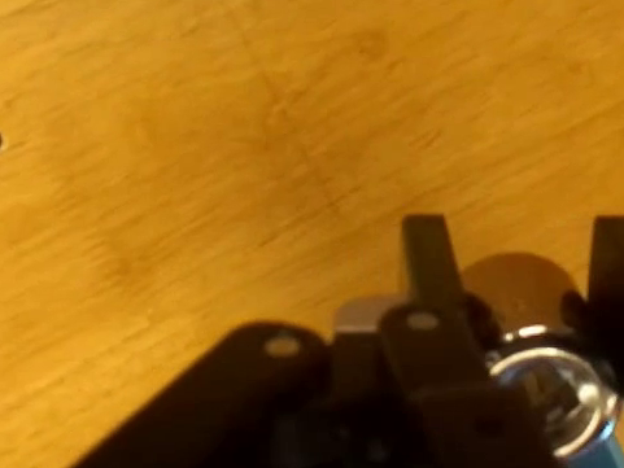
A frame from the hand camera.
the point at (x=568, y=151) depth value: 11 inches
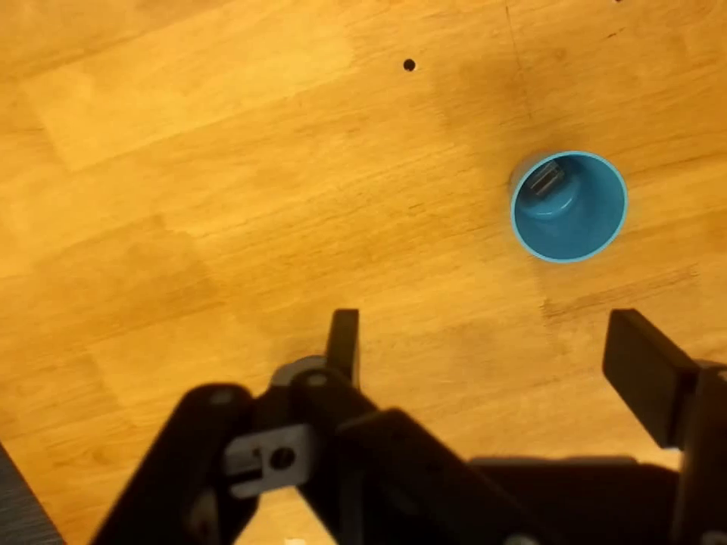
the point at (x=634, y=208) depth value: 18 inches
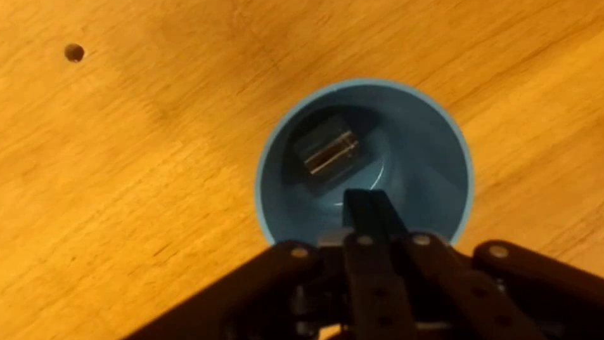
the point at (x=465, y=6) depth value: 10 inches
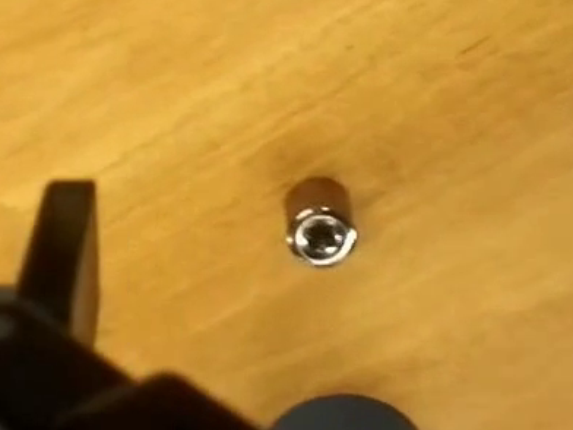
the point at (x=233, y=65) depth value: 17 inches
